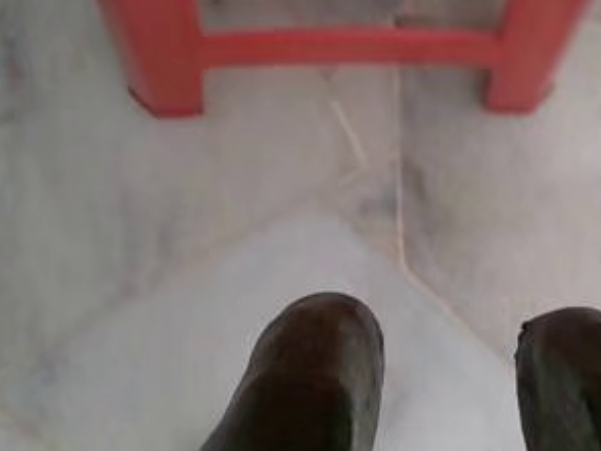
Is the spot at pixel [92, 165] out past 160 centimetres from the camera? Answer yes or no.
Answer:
No.
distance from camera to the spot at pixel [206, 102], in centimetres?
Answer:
69.5 centimetres.
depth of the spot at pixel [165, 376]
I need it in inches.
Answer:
26.4 inches.
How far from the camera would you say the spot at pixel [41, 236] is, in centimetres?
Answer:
68.8 centimetres.
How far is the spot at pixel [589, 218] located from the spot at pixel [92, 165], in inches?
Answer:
16.4 inches.
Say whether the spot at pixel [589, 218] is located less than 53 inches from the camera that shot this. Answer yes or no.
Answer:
Yes.
